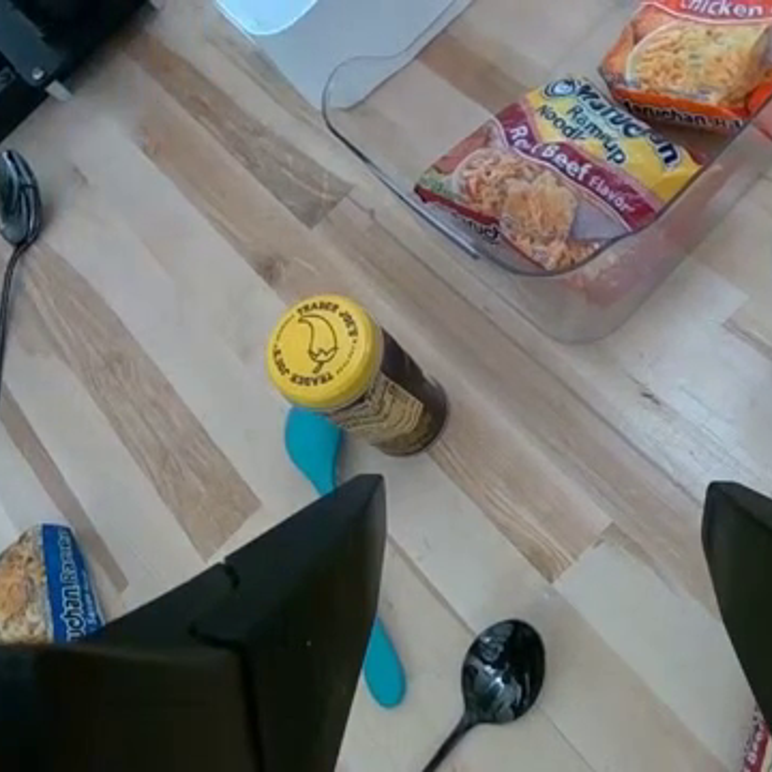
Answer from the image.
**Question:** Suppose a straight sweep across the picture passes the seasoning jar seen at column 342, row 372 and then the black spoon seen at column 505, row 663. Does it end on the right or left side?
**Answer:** right

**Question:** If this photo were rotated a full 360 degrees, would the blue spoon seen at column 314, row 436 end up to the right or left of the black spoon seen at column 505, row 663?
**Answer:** left

